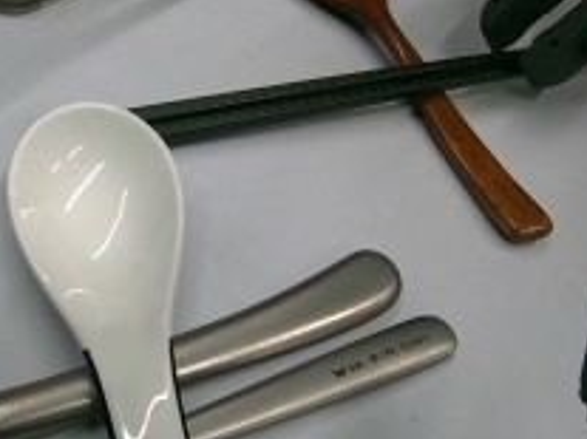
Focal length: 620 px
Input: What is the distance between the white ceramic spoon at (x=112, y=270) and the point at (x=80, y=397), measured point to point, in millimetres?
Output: Roughly 30 mm
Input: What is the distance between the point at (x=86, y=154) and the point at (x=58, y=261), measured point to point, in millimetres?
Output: Roughly 32 mm
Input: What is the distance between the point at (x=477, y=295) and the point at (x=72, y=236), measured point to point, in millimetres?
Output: Roughly 112 mm
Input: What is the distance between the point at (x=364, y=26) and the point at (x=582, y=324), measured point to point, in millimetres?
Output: Roughly 144 mm
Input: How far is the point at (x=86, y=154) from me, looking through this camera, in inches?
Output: Roughly 6.1 in
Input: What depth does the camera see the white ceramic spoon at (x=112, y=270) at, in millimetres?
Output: Roughly 139 mm
